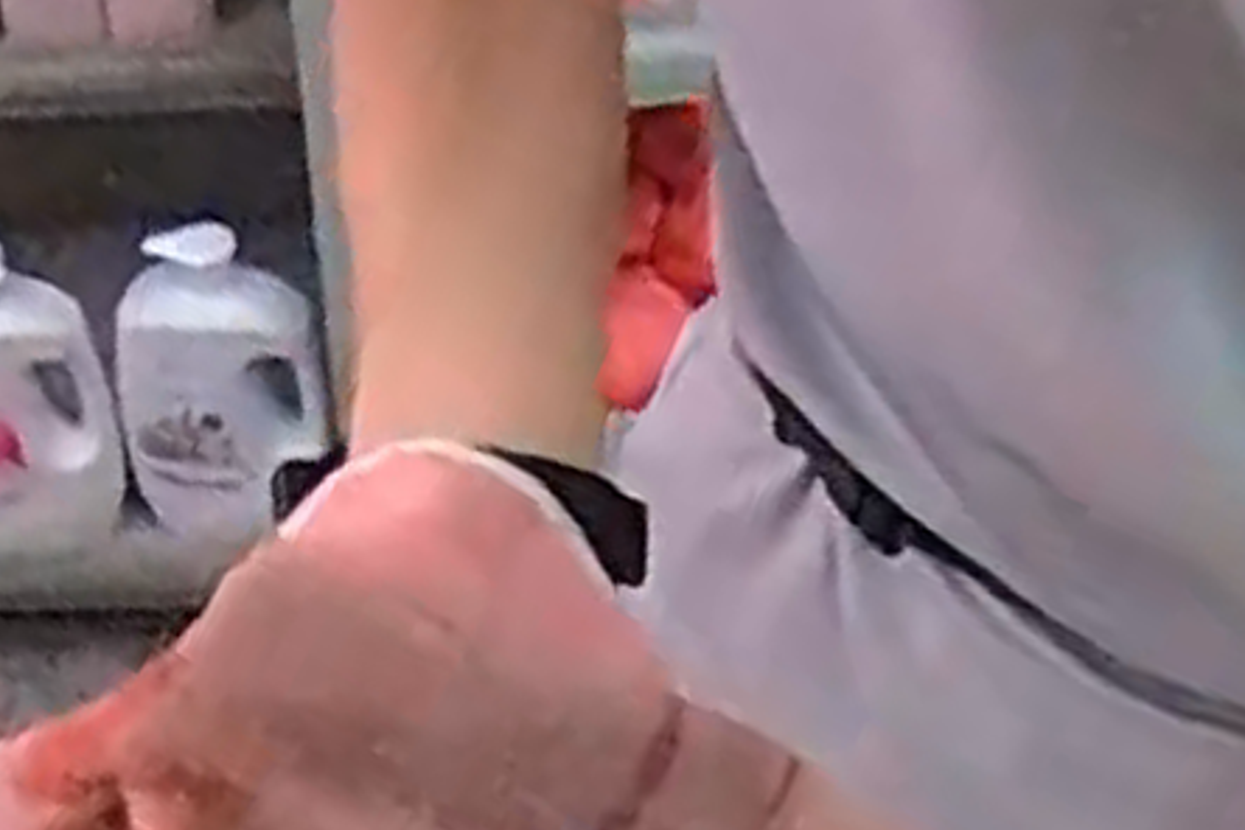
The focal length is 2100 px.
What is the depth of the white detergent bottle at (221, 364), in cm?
153.1
